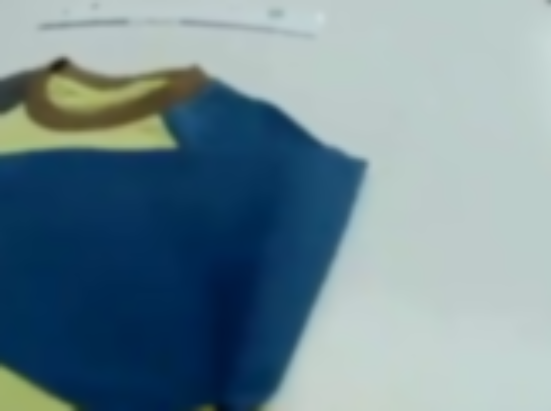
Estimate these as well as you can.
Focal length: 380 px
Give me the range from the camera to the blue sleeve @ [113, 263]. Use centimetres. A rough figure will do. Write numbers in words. Fourteen centimetres
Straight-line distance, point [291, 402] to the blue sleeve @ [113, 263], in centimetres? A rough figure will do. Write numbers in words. Nine centimetres
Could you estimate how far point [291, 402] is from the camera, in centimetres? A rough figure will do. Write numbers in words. Twelve centimetres
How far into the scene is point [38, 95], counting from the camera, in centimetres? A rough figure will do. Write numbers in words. Twenty-two centimetres
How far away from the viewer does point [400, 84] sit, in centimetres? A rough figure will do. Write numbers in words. Twenty-five centimetres
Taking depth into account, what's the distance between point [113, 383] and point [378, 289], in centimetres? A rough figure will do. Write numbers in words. Eleven centimetres
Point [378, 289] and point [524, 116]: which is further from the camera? Point [524, 116]
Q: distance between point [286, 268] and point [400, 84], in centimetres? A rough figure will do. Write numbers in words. Eighteen centimetres
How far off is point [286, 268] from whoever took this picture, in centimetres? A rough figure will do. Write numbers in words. Fourteen centimetres
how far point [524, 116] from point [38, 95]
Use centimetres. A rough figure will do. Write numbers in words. Thirty-seven centimetres
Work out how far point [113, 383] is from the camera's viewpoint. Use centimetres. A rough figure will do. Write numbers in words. Eleven centimetres
